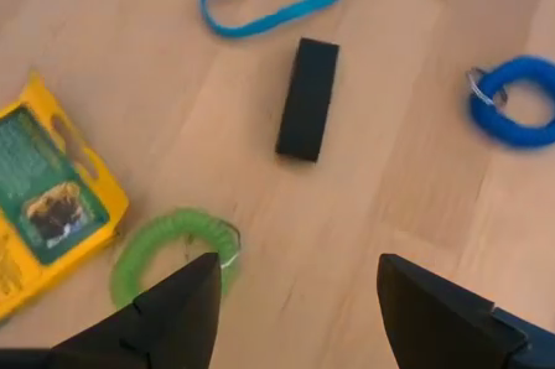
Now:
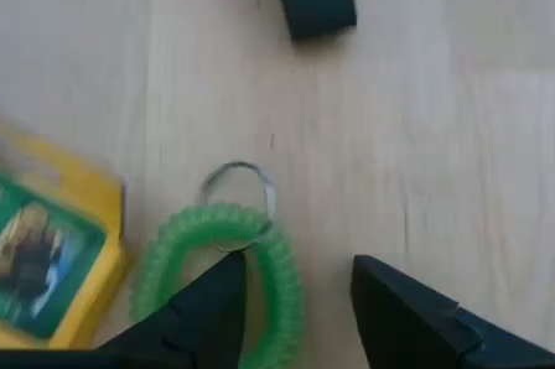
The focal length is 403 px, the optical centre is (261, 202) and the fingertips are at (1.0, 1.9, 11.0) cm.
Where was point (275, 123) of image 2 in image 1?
[241, 196]
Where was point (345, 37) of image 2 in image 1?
[306, 166]
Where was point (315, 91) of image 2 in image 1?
[275, 188]
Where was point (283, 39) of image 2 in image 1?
[271, 148]
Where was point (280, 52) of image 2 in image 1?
[267, 155]
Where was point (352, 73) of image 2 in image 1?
[302, 190]
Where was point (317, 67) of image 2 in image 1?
[283, 175]
